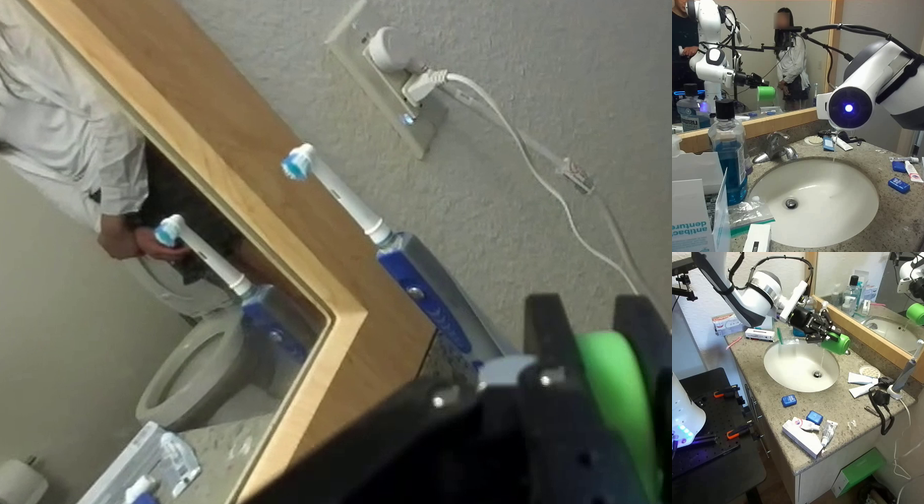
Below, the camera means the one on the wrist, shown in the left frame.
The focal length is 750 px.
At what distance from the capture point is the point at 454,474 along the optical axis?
0.385 ft

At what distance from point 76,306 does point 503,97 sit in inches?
72.87

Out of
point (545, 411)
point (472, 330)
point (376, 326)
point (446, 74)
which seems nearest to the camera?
point (545, 411)

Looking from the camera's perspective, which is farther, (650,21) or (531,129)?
(650,21)

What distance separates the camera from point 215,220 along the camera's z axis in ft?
1.588

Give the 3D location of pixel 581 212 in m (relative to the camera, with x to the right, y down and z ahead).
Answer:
(0.217, -0.035, 0.636)

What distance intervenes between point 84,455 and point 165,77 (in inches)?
80.53

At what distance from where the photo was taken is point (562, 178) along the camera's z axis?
0.626m

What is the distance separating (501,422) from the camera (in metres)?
0.120

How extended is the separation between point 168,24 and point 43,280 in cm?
195.6

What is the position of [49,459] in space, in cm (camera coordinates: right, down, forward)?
(-77.3, 57.3, 218.7)

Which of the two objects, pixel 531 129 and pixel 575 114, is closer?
pixel 531 129

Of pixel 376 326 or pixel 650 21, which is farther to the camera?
pixel 650 21

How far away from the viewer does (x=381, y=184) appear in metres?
0.539

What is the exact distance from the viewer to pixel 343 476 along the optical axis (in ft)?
0.333

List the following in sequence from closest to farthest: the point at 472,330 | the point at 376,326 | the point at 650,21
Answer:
the point at 472,330
the point at 376,326
the point at 650,21

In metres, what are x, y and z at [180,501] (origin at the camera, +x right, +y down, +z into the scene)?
(-0.151, 0.249, 0.771)

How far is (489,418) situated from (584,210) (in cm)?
55.7

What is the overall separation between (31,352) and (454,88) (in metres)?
1.900

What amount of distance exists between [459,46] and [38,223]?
6.036 feet

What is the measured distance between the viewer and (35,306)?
2216 millimetres

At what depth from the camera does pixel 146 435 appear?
871 mm

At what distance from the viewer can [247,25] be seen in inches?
19.30
